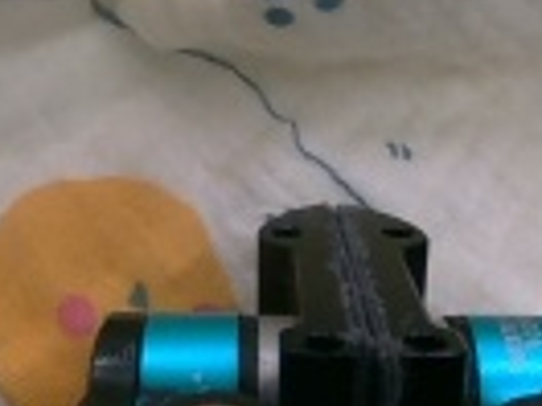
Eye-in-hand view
(1) how far is the fabric at column 523, row 59 from the spot at column 507, row 34 in real life
Solution: 0.005 metres
(2) What's the range from the camera to the fabric at column 523, row 59?
Solution: 0.118 metres
(3) As seen in the photo, which lies farther from the camera: the spot at column 195, row 383 or the spot at column 351, row 22?
Solution: the spot at column 351, row 22
(4) How much distance separates the camera from the spot at column 244, row 112?
Solution: 0.103 metres
(5) What's the 3D distance the spot at column 137, row 116 to the spot at column 351, row 22?
Solution: 0.027 metres
(6) Are the camera and the spot at column 482, row 96 separated by more than 0.2 metres? Answer yes or no.
Solution: no
(7) Length of the straight line joining the spot at column 482, row 96 and the spot at column 166, row 67?
Solution: 0.041 metres
